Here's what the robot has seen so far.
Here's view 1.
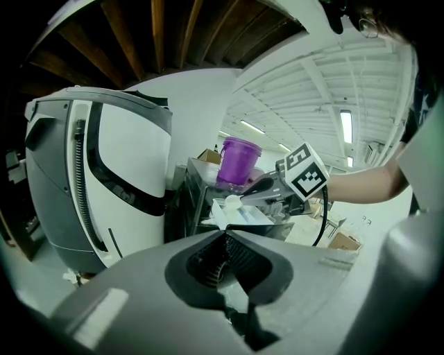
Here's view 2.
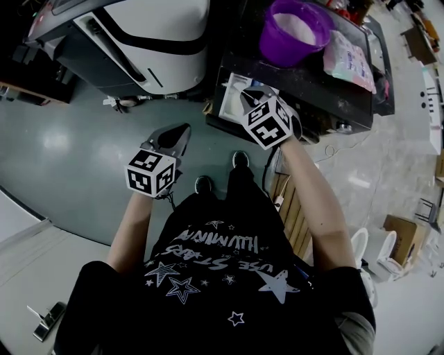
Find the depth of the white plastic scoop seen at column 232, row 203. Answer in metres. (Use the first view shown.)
Around 0.27m
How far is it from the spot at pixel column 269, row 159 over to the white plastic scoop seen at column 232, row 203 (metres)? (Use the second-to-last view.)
Around 6.62m
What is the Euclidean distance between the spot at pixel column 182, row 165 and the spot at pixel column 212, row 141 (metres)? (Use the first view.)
Around 0.81m
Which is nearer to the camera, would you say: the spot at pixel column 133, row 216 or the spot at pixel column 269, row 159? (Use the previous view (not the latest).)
The spot at pixel column 133, row 216
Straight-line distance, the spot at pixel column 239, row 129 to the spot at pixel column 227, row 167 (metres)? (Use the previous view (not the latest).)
Around 5.00m
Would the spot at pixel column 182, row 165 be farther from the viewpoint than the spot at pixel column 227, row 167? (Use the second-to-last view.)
Yep
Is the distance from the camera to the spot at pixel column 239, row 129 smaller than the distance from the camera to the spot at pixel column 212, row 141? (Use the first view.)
Nope
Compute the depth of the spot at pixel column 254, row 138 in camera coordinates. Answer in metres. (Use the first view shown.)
Around 5.30m
